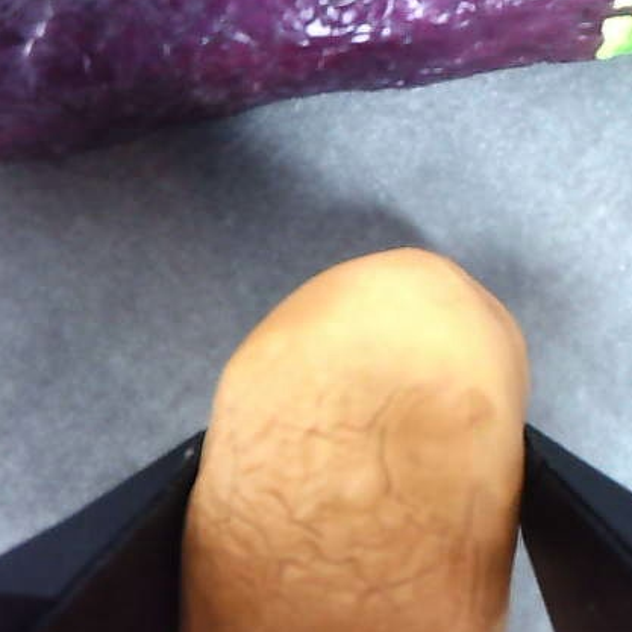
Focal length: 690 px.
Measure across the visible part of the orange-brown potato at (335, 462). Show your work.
Real size ~ 4.7 cm
Edge pixels: (204, 455), (522, 474)
Size in the image = sqrt((522 - 204)**2 + (474 - 455)**2) = 319 px
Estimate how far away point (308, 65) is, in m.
0.126
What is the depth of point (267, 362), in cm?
9.9
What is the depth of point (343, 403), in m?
0.093
